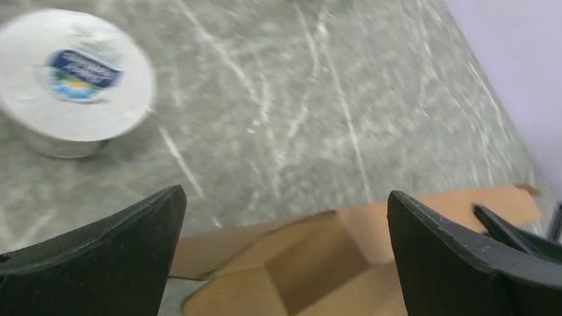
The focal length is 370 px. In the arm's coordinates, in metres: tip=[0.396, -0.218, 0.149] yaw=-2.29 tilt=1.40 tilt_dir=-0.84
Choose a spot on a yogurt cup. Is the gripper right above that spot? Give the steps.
Yogurt cup: at (76, 79)
Where the gripper would land: (176, 254)
Error right in the picture ≈ -0.084 m
Error up in the picture ≈ 0.064 m
Picture right, in the arm's axes = (cos(yaw), sin(yaw)) = (cos(-2.29), sin(-2.29)) = (-0.659, -0.752)
Picture up, in the arm's axes = (-sin(yaw), cos(yaw)) = (0.752, -0.659)
Move = error right · picture right + error up · picture up = -0.084 · (-0.659, -0.752) + 0.064 · (0.752, -0.659) = (0.103, 0.021) m
Goal = tip + move = (0.396, -0.218) + (0.103, 0.021) = (0.499, -0.197) m
Length of the move = √(0.103² + 0.021²) = 0.105 m
Lined up (within 0.02 m)? 0.105 ≥ 0.02, so no
